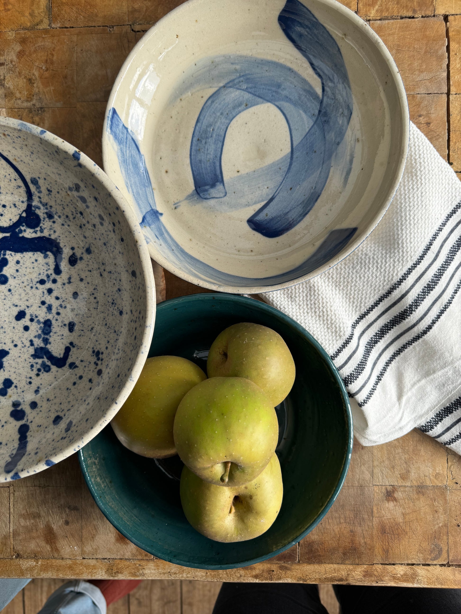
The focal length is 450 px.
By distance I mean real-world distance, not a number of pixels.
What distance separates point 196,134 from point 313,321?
0.25 m

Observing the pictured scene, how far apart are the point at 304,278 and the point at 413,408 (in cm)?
21

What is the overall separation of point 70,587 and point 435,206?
960 millimetres

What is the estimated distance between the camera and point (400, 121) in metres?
0.46

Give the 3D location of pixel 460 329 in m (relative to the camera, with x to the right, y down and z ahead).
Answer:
(0.27, 0.03, 0.52)

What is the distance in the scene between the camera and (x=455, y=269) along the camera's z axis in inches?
20.4

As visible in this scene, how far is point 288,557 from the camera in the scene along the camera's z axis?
51cm

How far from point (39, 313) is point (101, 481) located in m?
0.19

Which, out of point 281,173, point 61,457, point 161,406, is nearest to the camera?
point 61,457

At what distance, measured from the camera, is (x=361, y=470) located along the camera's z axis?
519 mm

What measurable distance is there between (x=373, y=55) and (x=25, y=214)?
1.26 ft

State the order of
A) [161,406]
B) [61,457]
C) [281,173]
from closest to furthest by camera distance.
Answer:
1. [61,457]
2. [161,406]
3. [281,173]

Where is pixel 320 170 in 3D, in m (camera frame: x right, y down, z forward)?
(0.10, -0.15, 0.51)

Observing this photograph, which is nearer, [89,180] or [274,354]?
[89,180]

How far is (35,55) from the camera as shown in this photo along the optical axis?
514 mm

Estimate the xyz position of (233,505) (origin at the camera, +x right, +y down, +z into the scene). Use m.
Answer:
(0.00, 0.19, 0.44)

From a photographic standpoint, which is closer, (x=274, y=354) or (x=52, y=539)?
(x=274, y=354)

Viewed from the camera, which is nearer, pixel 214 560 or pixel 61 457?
pixel 61 457

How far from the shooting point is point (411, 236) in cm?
50

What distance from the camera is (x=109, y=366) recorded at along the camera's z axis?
40 cm

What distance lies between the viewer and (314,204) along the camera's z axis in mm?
513

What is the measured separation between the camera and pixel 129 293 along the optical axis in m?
0.39

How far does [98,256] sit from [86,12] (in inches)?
12.0
